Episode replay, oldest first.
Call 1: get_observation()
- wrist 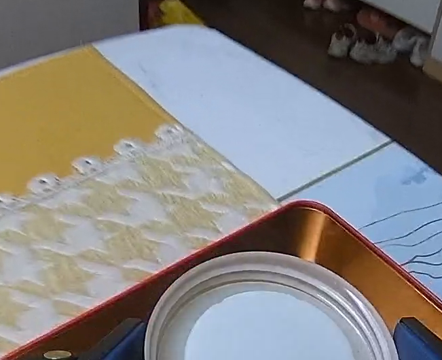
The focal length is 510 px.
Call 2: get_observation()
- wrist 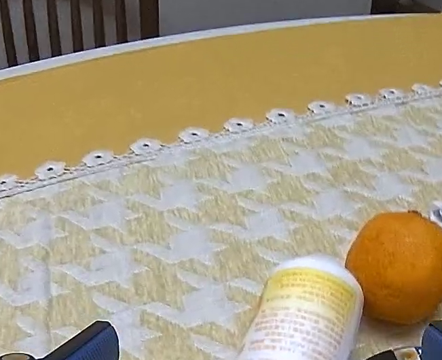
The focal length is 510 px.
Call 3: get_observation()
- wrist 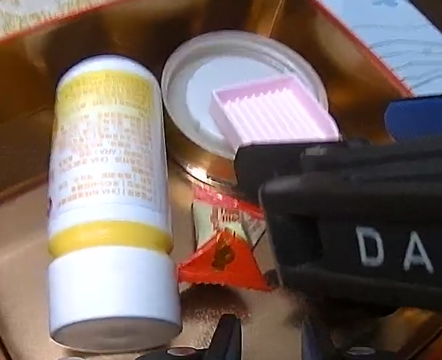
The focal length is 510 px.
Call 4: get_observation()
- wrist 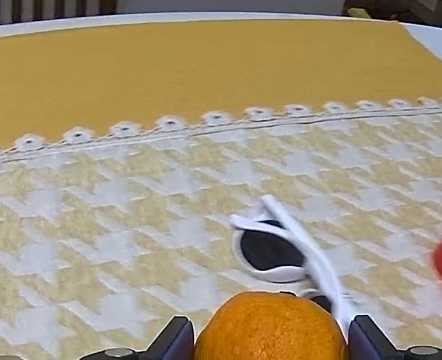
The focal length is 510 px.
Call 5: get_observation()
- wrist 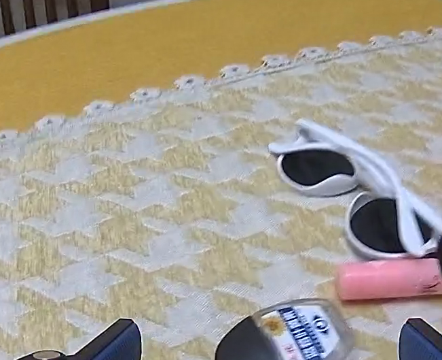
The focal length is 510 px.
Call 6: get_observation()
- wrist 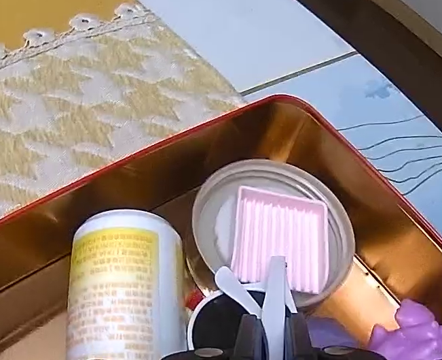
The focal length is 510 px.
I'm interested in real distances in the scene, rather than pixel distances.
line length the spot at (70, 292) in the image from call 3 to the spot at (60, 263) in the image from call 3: 11 millimetres.
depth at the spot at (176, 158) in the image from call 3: 220 millimetres.
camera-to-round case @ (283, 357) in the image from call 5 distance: 177 millimetres.
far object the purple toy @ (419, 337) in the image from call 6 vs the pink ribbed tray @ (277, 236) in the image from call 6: The pink ribbed tray.
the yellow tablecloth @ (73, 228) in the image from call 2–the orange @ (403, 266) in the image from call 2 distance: 187 millimetres.
